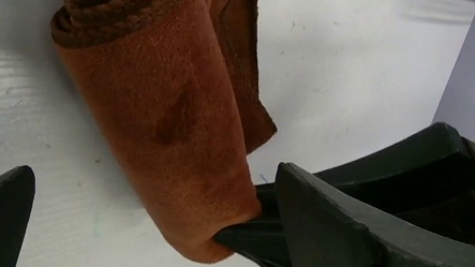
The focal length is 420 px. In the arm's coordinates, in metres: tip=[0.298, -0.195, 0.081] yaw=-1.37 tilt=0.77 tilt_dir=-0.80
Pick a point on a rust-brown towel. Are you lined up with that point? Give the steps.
Rust-brown towel: at (156, 29)
Where the gripper would land, going straight down: (106, 132)
Gap right in the image ≈ 0.014 m
Gap up in the image ≈ 0.044 m
Image right, in the arm's axes = (cos(yaw), sin(yaw)) = (cos(-1.37), sin(-1.37)) = (0.199, -0.980)
Image up, in the arm's axes = (-sin(yaw), cos(yaw)) = (0.980, 0.199)
Move = gap right * image right + gap up * image up = 0.014 * (0.199, -0.980) + 0.044 * (0.980, 0.199) = (0.046, -0.005) m
New position = tip + move = (0.298, -0.195) + (0.046, -0.005) = (0.344, -0.200) m
Length of the move = sqrt(0.046^2 + (-0.005)^2) = 0.046 m
Lined up (within 0.02 m)? 0.046 >= 0.02, so no
